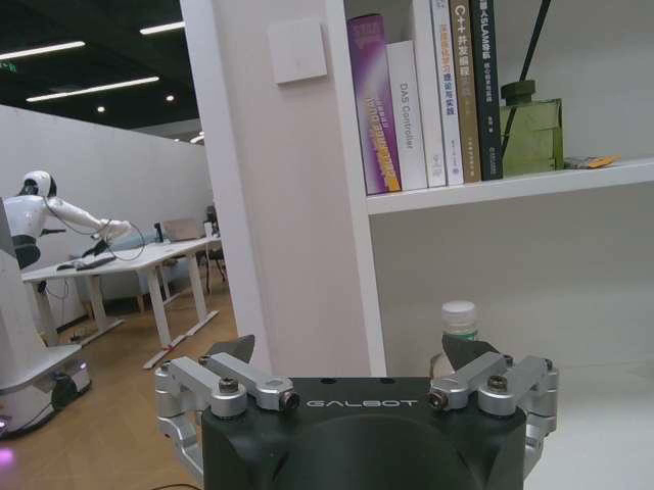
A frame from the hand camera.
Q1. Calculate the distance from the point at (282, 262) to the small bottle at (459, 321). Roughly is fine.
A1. about 0.3 m

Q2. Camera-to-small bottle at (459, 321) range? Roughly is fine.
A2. about 0.5 m

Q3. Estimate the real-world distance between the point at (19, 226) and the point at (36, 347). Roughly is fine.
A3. about 0.7 m

